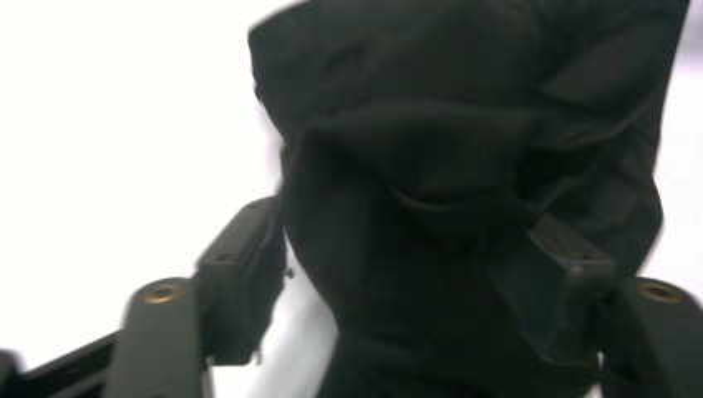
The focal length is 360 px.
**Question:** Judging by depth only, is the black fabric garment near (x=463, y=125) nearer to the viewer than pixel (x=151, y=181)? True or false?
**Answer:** True

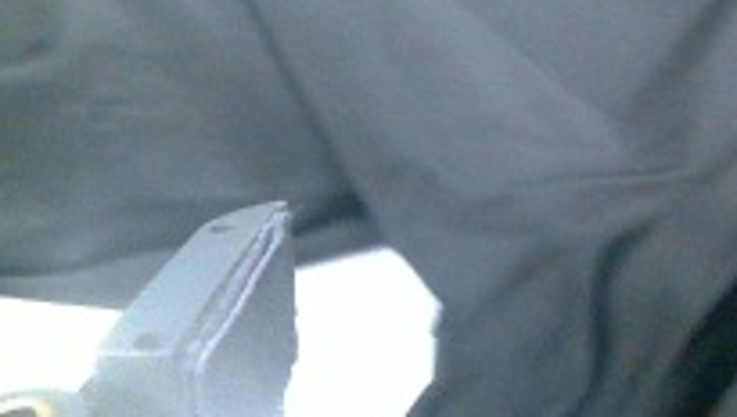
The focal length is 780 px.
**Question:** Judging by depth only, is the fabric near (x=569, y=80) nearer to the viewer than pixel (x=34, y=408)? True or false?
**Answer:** False

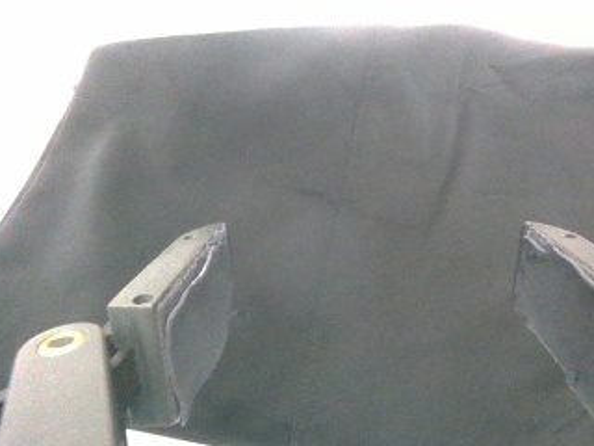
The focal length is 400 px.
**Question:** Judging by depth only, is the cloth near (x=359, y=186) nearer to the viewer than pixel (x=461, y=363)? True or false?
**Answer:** False

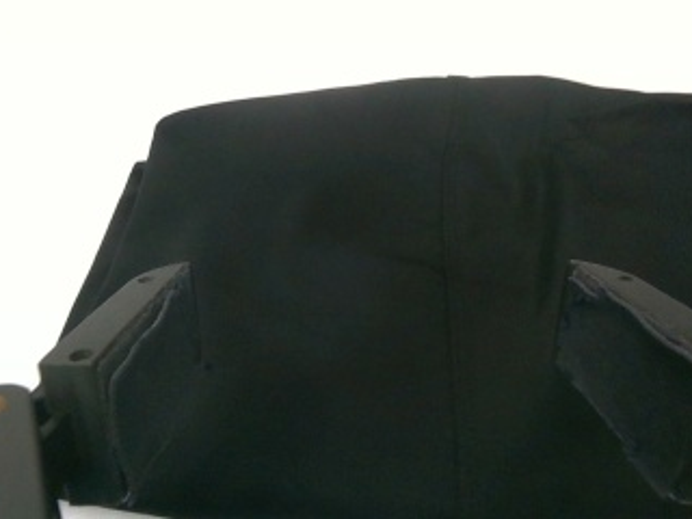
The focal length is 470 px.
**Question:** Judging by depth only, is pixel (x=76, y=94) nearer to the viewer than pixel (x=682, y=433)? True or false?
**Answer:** False

